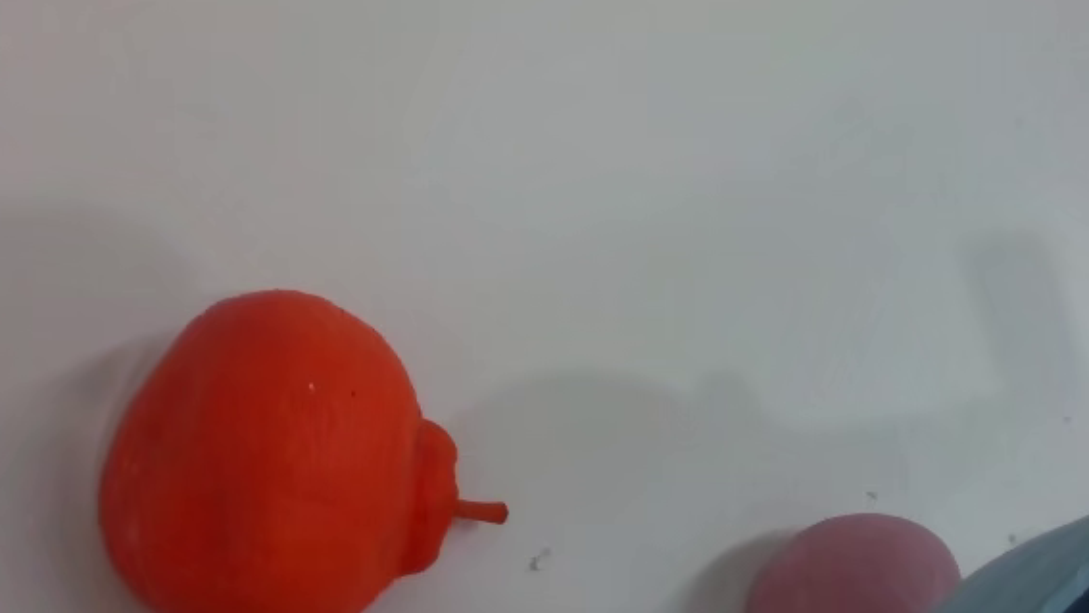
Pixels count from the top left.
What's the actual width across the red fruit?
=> In reality, the red fruit is 0.079 metres wide.
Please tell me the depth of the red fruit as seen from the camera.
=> From the lens, the red fruit is about 0.248 metres away.
